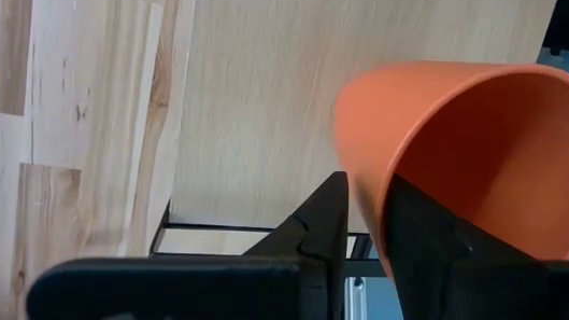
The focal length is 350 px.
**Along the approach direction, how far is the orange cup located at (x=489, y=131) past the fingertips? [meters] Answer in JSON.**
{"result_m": 0.040}

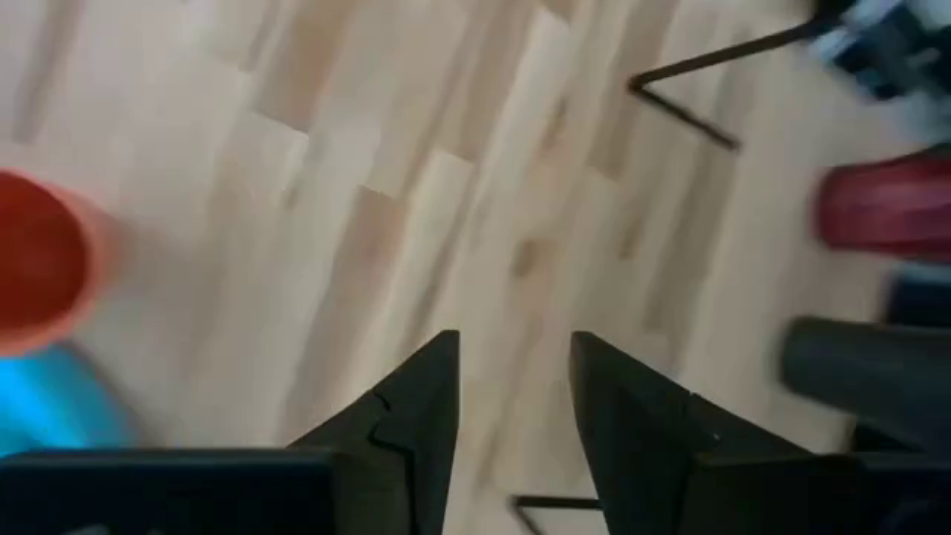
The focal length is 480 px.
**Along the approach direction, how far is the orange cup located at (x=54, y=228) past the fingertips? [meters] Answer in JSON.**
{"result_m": 0.166}

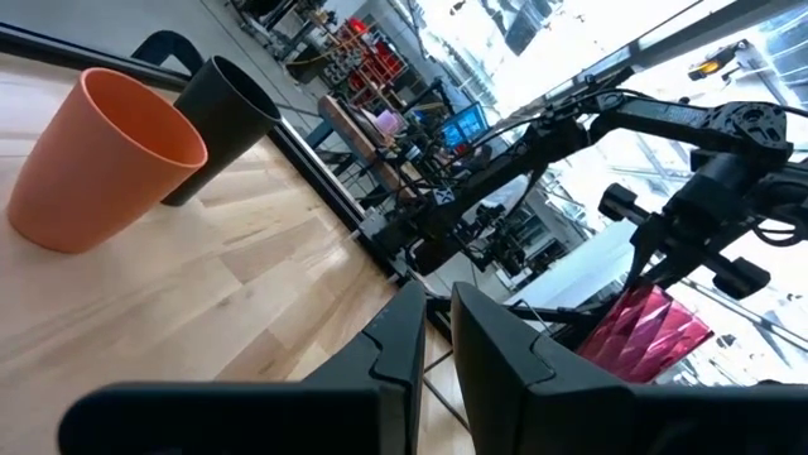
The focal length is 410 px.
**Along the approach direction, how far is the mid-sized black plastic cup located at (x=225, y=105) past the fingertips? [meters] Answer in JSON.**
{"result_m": 0.252}

